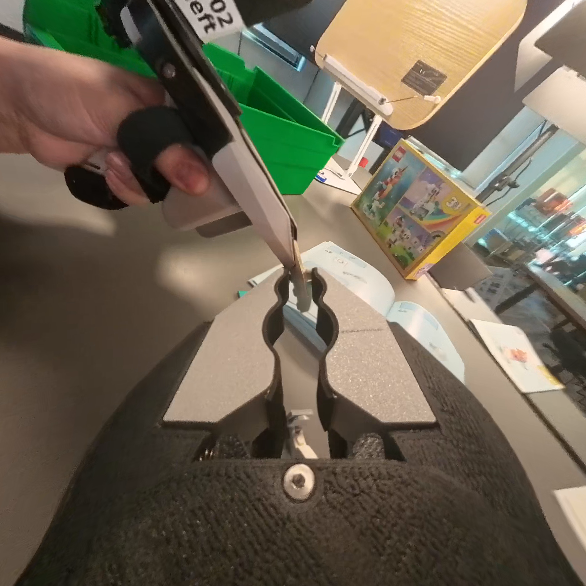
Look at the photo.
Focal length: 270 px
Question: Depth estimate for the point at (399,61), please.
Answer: 48.6 cm

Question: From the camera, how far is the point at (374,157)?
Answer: 304.8 cm

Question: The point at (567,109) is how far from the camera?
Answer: 54.1 cm

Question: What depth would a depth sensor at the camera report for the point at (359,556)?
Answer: 4.1 cm

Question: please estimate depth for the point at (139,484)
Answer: 5.4 cm

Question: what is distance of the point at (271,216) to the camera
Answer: 13.7 cm

